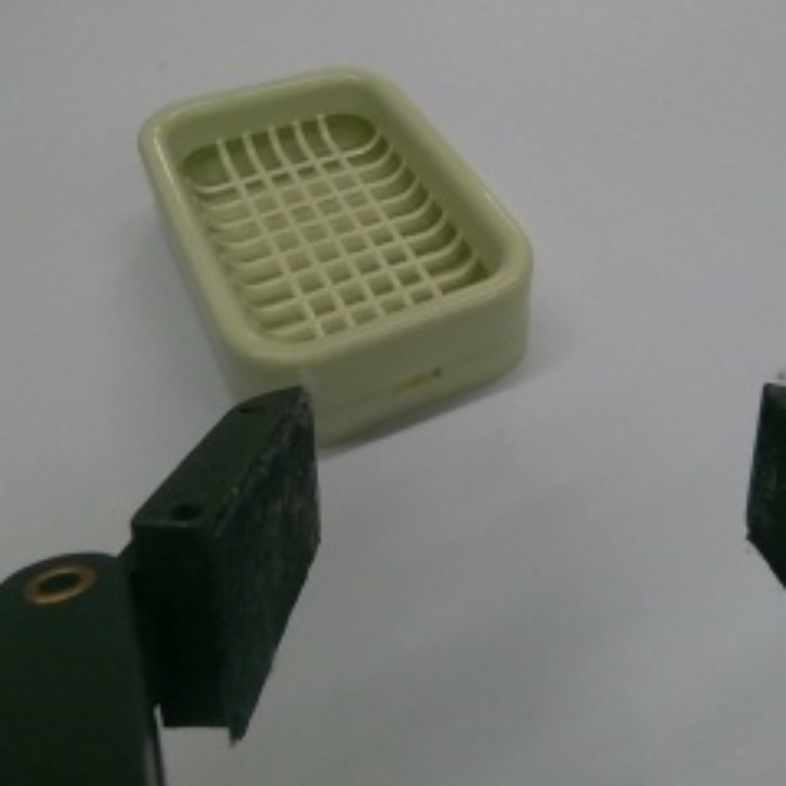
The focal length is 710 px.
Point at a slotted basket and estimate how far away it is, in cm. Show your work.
Position in the image: (352, 250)
Endpoints: (197, 296), (479, 183)
Size in the image = sqrt((479 - 197)**2 + (296 - 183)**2) = 304 px
Actual size ~ 8.5 cm
Distance from the camera = focal length * actual size / size in the image = 710 * 8.5 / 304 = 19.9 cm
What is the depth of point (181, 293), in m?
0.218
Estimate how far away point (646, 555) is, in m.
0.171
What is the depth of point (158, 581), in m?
0.069
